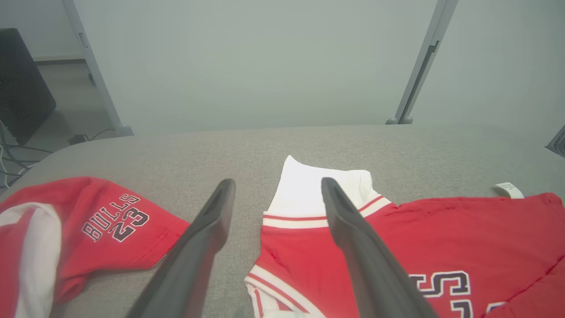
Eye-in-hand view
Pixel (301, 118) appears at a camera distance of 77.3 centimeters.
From the viewpoint of this photo, pixel (423, 256) is 22.4 centimeters away.
Looking through the camera, the garment seen at (441, 239) is about 24.0 centimeters away.
The estimated depth of the pale wall panel seen at (265, 58) from the camera is 63.3 centimeters.
